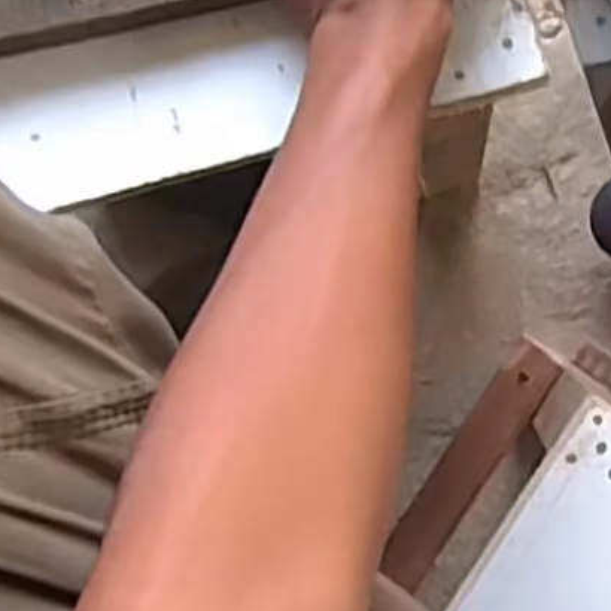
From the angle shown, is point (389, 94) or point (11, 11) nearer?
point (389, 94)

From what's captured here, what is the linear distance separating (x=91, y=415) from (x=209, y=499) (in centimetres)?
6.2

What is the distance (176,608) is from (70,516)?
0.070 meters

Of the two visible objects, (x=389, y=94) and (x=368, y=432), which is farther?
(x=389, y=94)

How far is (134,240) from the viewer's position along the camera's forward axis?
0.764m

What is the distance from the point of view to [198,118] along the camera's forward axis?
1.518ft

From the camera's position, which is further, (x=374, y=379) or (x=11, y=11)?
(x=11, y=11)

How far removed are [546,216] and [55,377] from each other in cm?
46.0

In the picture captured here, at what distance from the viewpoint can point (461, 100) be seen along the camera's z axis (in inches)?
17.60

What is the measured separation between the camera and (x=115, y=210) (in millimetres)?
755

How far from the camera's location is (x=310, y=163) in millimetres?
356

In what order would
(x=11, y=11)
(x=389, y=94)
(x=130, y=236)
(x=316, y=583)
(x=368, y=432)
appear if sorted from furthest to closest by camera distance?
(x=130, y=236) > (x=11, y=11) > (x=389, y=94) > (x=368, y=432) > (x=316, y=583)

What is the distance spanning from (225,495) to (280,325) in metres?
0.054

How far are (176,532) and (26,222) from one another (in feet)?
0.351

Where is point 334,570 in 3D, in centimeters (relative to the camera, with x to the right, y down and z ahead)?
(0.9, 6.8, 28.9)

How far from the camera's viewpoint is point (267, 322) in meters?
0.315

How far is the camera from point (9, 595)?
1.021 feet

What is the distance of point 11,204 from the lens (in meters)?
0.322

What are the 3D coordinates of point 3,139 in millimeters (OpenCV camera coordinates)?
(-129, -74, 469)

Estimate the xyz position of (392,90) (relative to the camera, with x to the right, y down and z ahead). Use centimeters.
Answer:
(3.1, -7.8, 37.0)

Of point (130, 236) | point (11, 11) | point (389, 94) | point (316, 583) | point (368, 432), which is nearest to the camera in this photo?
point (316, 583)

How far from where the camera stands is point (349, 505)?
0.300m

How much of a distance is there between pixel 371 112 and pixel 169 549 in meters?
0.164
